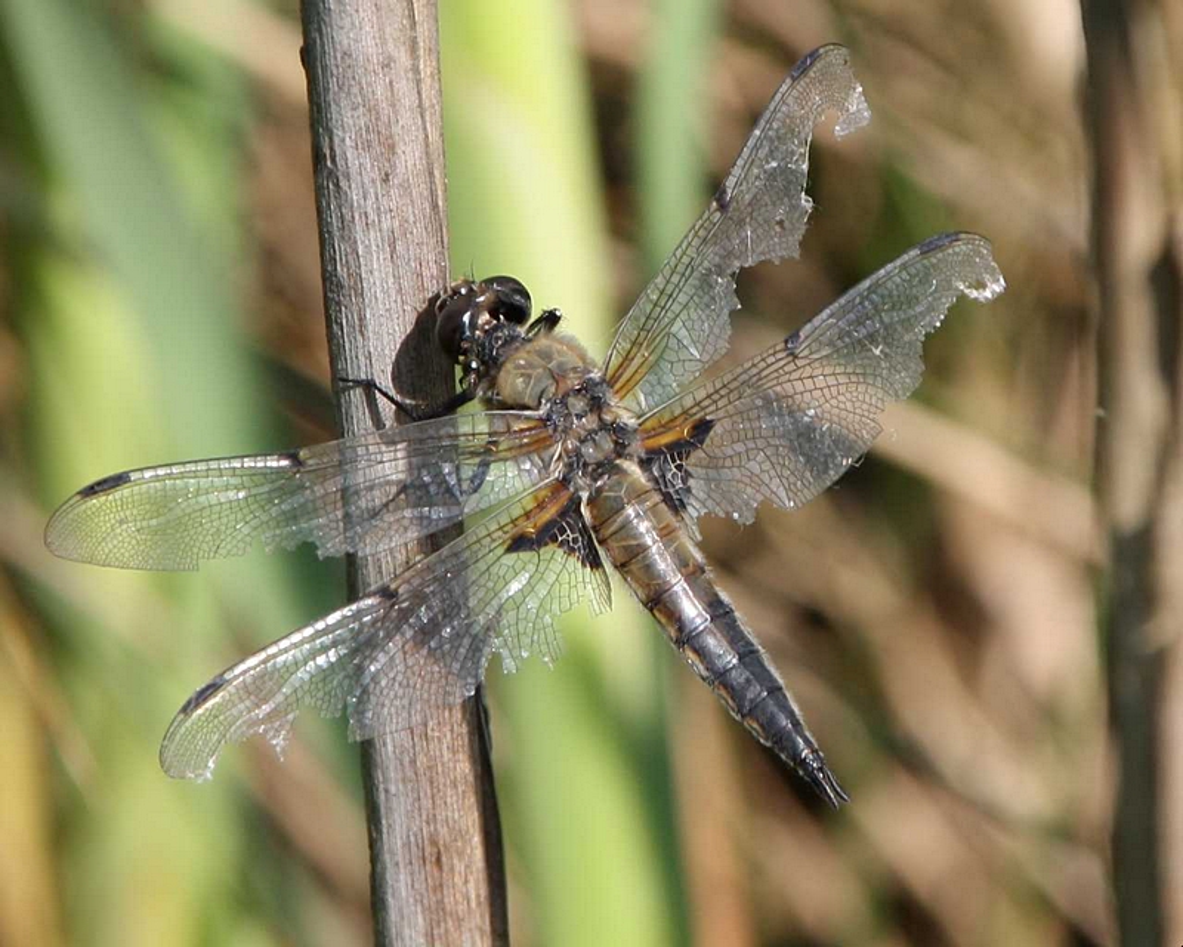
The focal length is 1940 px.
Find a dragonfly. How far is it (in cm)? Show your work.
Location: (556, 474)
Opposite edges: (164, 740), (985, 244)
Span in the image = √((985 − 164)² + (740 − 244)²) = 959 px
Real span ≈ 7.1 cm
Distance = focal length × real span / span in the image = 1940 × 7.1 / 959 = 14.4 cm
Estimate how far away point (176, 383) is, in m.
0.139
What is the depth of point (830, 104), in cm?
14.5
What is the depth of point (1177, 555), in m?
0.139
